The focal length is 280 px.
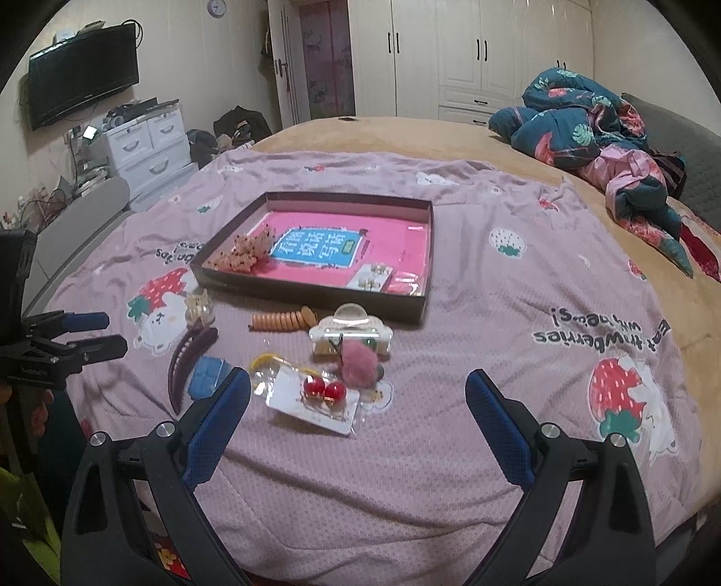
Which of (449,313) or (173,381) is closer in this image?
(173,381)

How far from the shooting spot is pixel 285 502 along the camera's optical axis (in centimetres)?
15.8

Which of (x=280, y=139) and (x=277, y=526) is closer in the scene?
(x=277, y=526)

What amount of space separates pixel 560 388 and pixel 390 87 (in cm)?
272.0

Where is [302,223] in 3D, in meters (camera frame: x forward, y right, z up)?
(0.448, -0.094, 0.123)

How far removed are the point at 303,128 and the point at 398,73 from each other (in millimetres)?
1505

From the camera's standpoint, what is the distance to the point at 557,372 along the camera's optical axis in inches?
8.38

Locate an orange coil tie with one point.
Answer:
(282, 321)

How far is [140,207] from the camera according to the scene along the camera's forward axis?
42.74 inches

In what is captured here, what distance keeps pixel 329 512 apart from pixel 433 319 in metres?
0.212

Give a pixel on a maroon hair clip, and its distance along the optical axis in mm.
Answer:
(187, 356), 239 mm

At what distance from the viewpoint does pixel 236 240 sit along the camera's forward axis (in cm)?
36.8

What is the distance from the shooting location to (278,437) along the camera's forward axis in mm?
197

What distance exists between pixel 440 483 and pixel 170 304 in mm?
375

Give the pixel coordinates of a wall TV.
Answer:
(84, 75)

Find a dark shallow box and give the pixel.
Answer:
[422, 287]

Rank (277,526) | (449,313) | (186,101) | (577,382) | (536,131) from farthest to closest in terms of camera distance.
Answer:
1. (186,101)
2. (536,131)
3. (449,313)
4. (577,382)
5. (277,526)

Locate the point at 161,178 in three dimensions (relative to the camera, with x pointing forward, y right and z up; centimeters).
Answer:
(117.0, -111.5, 67.0)

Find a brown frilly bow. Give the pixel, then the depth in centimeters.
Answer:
(241, 255), 35.4 centimeters

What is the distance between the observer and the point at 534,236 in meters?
0.376

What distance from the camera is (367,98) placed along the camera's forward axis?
2142mm

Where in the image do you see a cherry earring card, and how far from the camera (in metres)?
(320, 399), 0.205 metres

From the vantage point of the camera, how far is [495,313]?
0.925 ft
